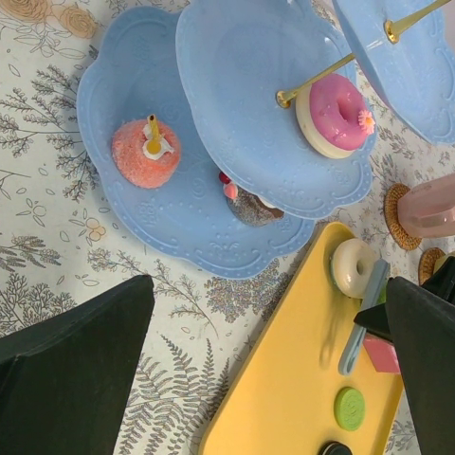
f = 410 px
**Question:** If the goal is to get the pink doughnut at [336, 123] farther from the photo's vertical midline, should I tap its right or left side?
A: right
B: left
**Answer:** B: left

**Question:** Suppose the pink mug and the pink doughnut traded spots. Would the pink mug then be farther from the camera than the pink doughnut?
A: no
B: yes
**Answer:** A: no

**Question:** In top-left-origin pixel coordinates, is the y of the pink doughnut minus the y of the pink mug positive or negative?
A: negative
B: positive
**Answer:** A: negative

**Question:** If the photo were read like a map with north at the top, which of the pink mug or the pink doughnut would be further south?
A: the pink doughnut
B: the pink mug
**Answer:** B: the pink mug

**Question:** Suppose a depth-based mist overlay is applied to the picture. Which of the pink mug or the pink doughnut would be hidden more by the mist?
A: the pink doughnut
B: the pink mug
**Answer:** B: the pink mug

**Question:** Is the gripper's right side, from the camera's view, the side facing the pink mug?
A: yes
B: no
**Answer:** A: yes

